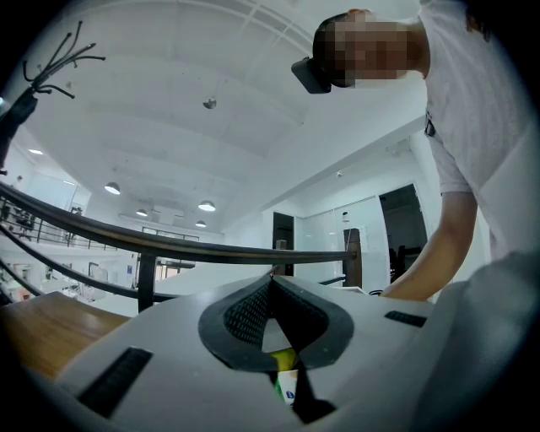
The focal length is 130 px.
Please estimate how far the spot at pixel (320, 266) lies from the spot at pixel (315, 164). Measure in metres.
Answer:
3.34 meters
Please estimate how far the spot at pixel (234, 191) lies from the spot at pixel (247, 212). Measure in metres.
Answer:
2.01 meters
Please estimate how far the spot at pixel (234, 114) lies from the spot at pixel (329, 272). Measure in metres.
Answer:
5.33 meters
